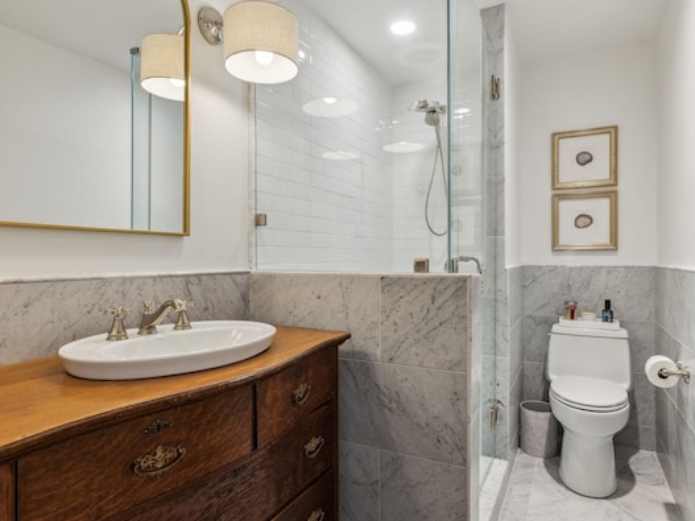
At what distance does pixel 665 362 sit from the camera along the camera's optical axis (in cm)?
165

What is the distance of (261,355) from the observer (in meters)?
1.14

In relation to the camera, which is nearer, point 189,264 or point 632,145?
point 189,264

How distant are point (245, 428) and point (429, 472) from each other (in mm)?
757

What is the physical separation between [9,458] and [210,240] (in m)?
1.11

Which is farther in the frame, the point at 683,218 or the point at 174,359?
the point at 683,218

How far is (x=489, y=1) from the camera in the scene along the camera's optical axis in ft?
7.72

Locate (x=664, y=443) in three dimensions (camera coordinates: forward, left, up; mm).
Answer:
(2377, -1812, -1048)

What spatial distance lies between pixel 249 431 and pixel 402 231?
1.17m

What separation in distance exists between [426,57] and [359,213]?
0.77m

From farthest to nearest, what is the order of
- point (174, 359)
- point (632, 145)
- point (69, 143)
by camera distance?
1. point (632, 145)
2. point (69, 143)
3. point (174, 359)

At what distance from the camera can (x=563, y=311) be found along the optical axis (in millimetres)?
2843

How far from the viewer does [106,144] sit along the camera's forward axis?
1.28 m

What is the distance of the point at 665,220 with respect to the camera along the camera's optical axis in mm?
2409

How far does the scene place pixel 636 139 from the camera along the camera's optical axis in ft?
8.89

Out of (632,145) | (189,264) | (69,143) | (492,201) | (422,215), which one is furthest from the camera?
(632,145)

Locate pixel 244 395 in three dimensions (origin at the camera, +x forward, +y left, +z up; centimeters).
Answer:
(96, 23, -31)

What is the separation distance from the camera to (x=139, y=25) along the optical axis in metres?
1.38

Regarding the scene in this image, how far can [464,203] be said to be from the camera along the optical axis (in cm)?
181

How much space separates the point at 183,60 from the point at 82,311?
0.93 metres

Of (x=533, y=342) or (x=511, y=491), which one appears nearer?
(x=511, y=491)

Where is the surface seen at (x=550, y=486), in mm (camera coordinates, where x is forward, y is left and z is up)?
(2232, -1088, -1207)

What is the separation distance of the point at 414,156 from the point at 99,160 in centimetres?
130
